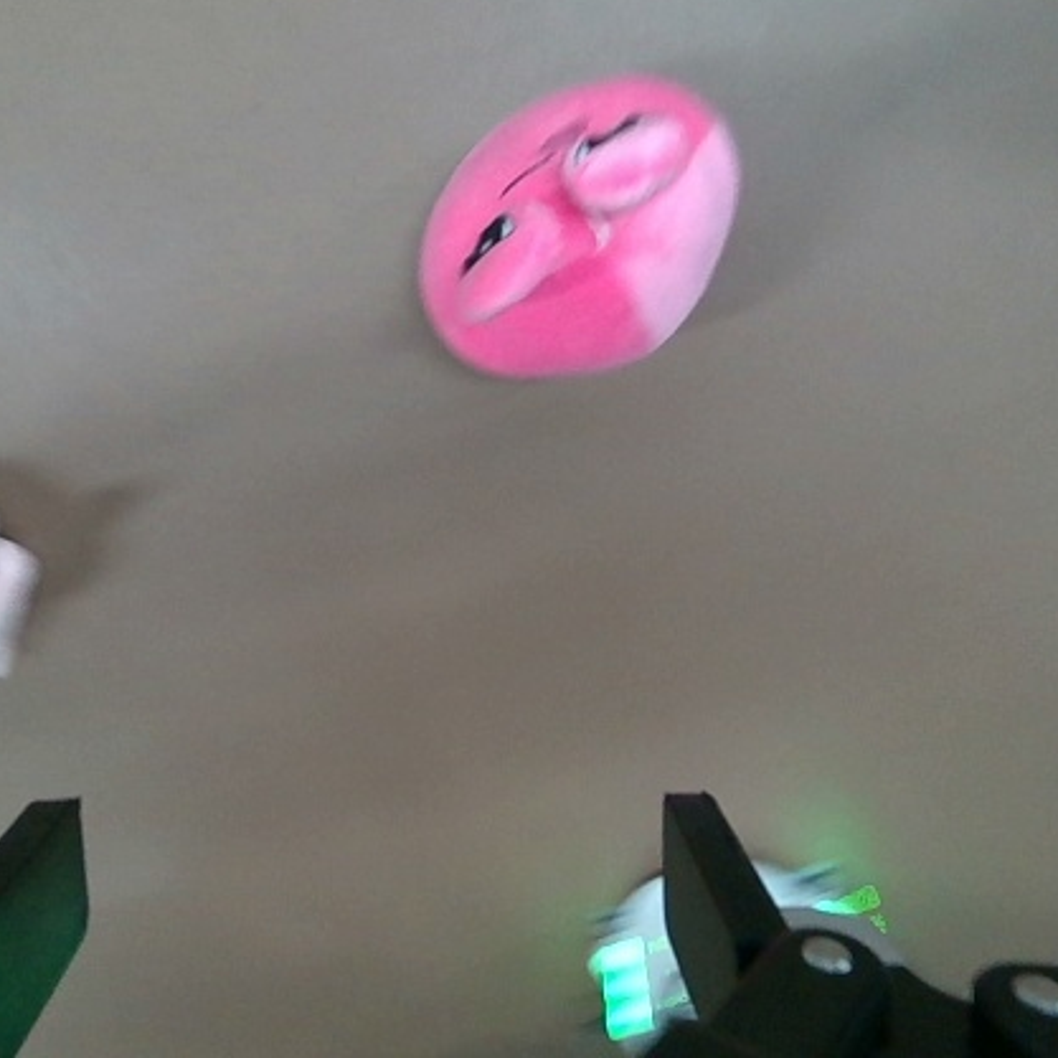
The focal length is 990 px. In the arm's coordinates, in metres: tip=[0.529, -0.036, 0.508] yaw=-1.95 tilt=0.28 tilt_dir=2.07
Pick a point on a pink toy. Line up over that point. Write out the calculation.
Pink toy: at (577, 232)
Going straight down, the gripper lands at: (543, 332)
Gap right in the picture ≈ 0.017 m
Gap up in the picture ≈ 0.056 m
Picture right, in the arm's axes = (cos(yaw), sin(yaw)) = (cos(-1.95), sin(-1.95)) = (-0.370, -0.929)
Picture up, in the arm's axes = (-sin(yaw), cos(yaw)) = (0.929, -0.370)
Move = gap right × picture right + gap up × picture up = 0.017 × (-0.370, -0.929) + 0.056 × (0.929, -0.370) = (0.046, -0.037) m
Target = tip + move = (0.529, -0.036) + (0.046, -0.037) = (0.575, -0.073) m
Distance to move = √(0.046² + (-0.037)²) = 0.059 m
Lined up already (within 0.02 m)? 0.059 ≥ 0.02, so no
